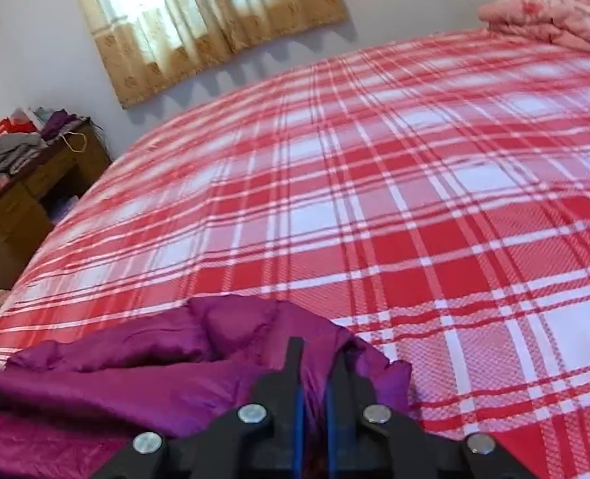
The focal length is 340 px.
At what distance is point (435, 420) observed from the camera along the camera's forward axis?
0.449 feet

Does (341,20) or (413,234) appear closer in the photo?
(413,234)

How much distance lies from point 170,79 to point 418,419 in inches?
85.02

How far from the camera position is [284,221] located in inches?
12.93

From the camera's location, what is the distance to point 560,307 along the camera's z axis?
14.9cm

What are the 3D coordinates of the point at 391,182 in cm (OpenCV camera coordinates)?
(9.1, -5.5, 31.1)

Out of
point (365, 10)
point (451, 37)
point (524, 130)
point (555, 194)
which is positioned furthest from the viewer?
point (365, 10)

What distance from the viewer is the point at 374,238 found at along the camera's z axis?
262 mm

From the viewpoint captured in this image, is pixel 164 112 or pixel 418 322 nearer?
pixel 418 322

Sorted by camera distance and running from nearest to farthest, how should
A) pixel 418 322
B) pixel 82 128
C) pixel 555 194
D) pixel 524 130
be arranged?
1. pixel 418 322
2. pixel 555 194
3. pixel 524 130
4. pixel 82 128

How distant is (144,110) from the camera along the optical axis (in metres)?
1.991

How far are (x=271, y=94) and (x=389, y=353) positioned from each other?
79.5 centimetres

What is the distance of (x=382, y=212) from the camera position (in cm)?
28.2

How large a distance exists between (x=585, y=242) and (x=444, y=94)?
360mm

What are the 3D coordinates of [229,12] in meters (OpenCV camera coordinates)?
(-0.381, -1.288, 1.572)

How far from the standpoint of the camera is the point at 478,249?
8.24 inches

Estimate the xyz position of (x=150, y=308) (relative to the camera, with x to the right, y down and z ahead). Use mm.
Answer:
(-140, 64, 299)

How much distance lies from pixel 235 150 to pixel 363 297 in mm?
404

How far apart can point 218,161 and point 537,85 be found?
1.763 feet

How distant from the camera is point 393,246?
0.248 meters

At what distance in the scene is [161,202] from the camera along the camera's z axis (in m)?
0.497

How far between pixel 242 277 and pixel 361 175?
0.160 meters

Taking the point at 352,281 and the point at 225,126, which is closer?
the point at 352,281
